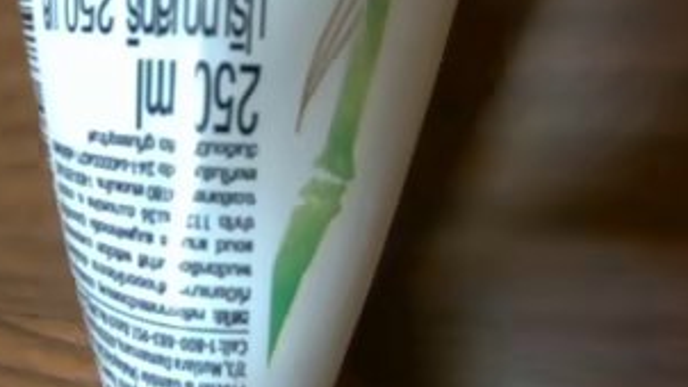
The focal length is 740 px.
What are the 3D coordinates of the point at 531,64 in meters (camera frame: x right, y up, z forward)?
(0.027, 0.019, 0.113)

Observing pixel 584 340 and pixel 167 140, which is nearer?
pixel 167 140

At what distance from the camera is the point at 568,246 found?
119 mm

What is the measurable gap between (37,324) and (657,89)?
126 millimetres

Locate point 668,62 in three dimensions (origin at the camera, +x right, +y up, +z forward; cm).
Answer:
(4.3, 1.8, 10.8)

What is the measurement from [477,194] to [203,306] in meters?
0.071

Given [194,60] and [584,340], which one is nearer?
[194,60]

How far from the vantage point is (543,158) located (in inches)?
4.58

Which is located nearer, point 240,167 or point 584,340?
point 240,167

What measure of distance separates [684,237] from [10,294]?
129 millimetres

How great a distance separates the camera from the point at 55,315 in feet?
0.502

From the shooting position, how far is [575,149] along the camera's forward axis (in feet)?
0.376

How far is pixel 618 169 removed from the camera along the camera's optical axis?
0.374ft

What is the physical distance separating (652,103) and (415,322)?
49mm

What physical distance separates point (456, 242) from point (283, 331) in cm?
6.8

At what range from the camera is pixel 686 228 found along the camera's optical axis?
11.4 centimetres

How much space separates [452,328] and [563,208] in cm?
2.7

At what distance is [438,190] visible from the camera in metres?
0.122

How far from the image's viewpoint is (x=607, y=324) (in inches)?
4.73

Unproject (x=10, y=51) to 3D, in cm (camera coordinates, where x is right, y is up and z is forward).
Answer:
(-6.7, 2.9, 13.9)

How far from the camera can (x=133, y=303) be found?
0.190 feet
